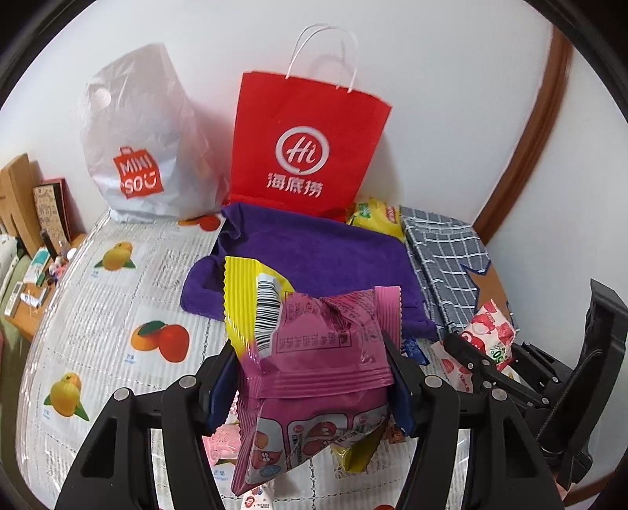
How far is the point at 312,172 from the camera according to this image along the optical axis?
0.378m

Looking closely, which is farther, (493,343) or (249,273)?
(493,343)

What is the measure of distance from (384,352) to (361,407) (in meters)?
0.023

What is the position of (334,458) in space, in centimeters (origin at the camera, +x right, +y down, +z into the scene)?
(2.8, 20.6, 20.9)

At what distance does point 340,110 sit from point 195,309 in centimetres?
34.6

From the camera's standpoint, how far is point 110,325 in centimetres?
23.6

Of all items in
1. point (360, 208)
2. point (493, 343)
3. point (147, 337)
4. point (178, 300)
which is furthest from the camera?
point (360, 208)

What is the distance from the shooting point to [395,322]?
108mm

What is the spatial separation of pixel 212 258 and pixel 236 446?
9.23 inches

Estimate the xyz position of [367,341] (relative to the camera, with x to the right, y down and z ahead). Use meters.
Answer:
(0.022, 0.026, 0.086)

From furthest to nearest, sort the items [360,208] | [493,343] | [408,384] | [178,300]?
1. [360,208]
2. [178,300]
3. [493,343]
4. [408,384]

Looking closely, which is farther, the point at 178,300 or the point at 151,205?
the point at 151,205

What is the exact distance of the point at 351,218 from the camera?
18.29 inches

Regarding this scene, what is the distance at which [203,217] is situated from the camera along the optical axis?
1.374 feet

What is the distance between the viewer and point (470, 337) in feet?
0.540

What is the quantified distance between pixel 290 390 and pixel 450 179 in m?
0.642

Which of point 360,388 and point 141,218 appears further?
point 141,218

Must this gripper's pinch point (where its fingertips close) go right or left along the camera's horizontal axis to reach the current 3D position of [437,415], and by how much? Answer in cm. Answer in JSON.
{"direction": "right", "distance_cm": 3.8}

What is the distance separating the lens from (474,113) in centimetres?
37.4

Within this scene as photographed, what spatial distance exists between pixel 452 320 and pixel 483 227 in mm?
443

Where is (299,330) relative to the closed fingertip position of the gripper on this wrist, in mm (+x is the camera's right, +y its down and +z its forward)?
(-3, -14, -44)

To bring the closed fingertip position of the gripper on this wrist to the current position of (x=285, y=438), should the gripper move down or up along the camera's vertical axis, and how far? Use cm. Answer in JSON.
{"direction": "down", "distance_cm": 2.4}

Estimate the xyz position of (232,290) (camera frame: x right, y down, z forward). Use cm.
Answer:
(-3.2, 0.7, 9.6)

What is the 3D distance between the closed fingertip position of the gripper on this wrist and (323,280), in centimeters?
25.4

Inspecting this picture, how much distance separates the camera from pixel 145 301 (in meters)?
0.277

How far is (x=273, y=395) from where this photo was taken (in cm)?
7.2

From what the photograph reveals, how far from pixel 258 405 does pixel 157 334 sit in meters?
0.255
